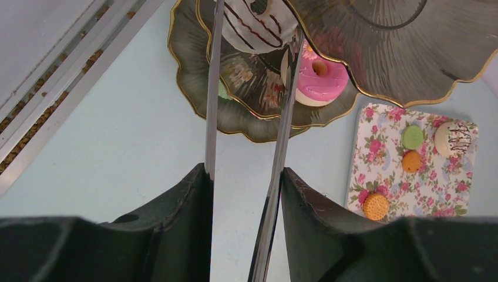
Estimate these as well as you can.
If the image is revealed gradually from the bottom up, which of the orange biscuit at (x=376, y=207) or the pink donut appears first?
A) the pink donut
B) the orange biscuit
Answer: B) the orange biscuit
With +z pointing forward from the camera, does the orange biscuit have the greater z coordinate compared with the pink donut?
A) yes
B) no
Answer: A) yes
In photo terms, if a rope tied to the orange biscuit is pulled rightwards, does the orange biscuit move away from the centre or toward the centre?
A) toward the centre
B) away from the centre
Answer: B) away from the centre
